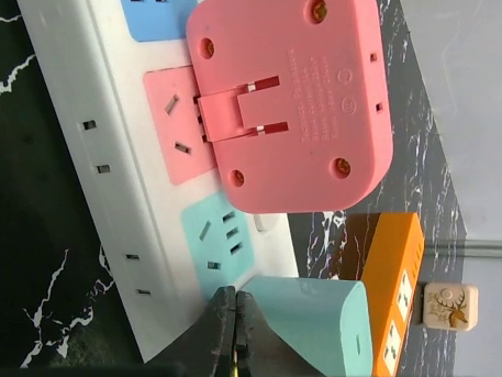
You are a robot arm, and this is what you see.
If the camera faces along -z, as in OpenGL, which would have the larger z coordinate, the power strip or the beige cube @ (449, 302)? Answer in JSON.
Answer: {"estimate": "the power strip"}
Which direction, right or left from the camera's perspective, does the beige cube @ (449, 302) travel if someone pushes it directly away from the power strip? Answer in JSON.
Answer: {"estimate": "right"}
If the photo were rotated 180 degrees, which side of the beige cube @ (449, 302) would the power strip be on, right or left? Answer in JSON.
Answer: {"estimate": "right"}
